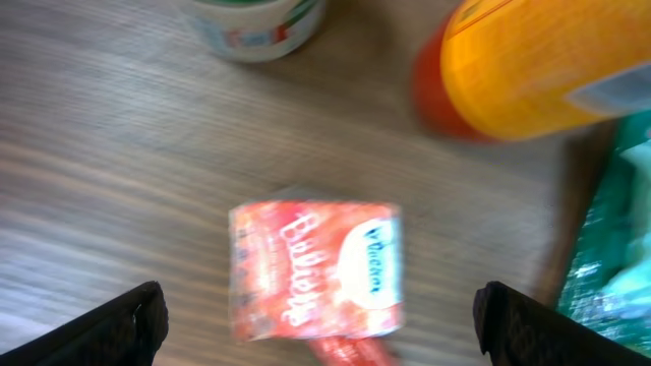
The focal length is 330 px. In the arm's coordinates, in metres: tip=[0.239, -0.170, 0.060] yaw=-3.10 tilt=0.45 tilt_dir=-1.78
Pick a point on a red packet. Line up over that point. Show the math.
Red packet: at (317, 247)
Where the gripper would land: (312, 264)
Offset right in the image ≈ 0.002 m
Offset up in the image ≈ 0.007 m
Image right, in the arm's axes = (cos(yaw), sin(yaw)) = (cos(-3.10), sin(-3.10)) = (-0.999, -0.042)
Image up, in the arm's axes = (-sin(yaw), cos(yaw)) = (0.042, -0.999)
Move = offset right * image right + offset up * image up = 0.002 * (-0.999, -0.042) + 0.007 * (0.042, -0.999) = (-0.002, -0.007) m
New position = tip + move = (0.239, -0.170) + (-0.002, -0.007) = (0.237, -0.177) m
Length of the move = sqrt((-0.002)^2 + (-0.007)^2) = 0.007 m
Lined up before the move (within 0.02 m)? 0.007 < 0.02, so yes
